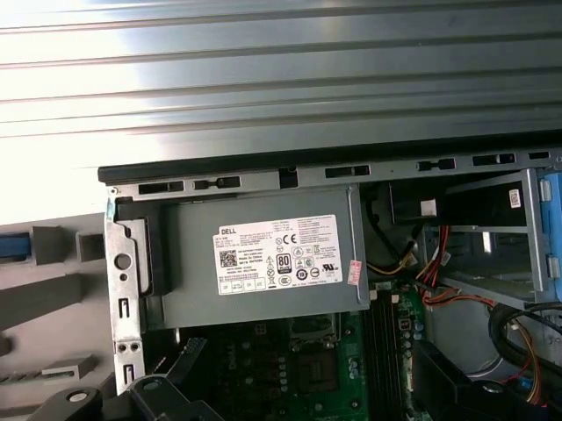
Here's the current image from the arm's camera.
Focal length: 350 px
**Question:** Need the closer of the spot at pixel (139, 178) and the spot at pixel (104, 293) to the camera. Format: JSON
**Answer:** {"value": "spot at pixel (139, 178)"}

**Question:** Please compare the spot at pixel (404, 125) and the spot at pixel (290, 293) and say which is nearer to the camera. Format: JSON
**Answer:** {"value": "spot at pixel (290, 293)"}

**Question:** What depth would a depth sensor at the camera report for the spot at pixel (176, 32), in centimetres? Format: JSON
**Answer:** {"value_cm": 38.0}

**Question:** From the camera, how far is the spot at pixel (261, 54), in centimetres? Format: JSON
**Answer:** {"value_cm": 38.2}

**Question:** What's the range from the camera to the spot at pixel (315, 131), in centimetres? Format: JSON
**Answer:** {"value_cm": 38.0}

